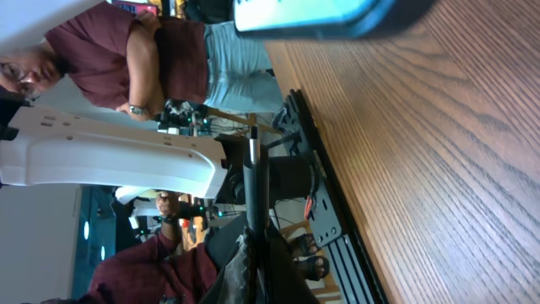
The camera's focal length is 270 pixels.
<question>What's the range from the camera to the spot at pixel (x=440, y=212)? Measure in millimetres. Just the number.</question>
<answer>248</answer>
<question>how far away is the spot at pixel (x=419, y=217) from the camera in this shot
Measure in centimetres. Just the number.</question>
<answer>26.9</answer>
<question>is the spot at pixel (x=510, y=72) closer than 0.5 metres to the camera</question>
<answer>yep</answer>
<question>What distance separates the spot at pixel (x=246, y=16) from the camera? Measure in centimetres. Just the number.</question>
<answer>7.5</answer>
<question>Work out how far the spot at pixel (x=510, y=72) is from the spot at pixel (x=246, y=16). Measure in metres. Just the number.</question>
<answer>0.220</answer>
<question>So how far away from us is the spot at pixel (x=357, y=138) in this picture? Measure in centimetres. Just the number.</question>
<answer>35.0</answer>
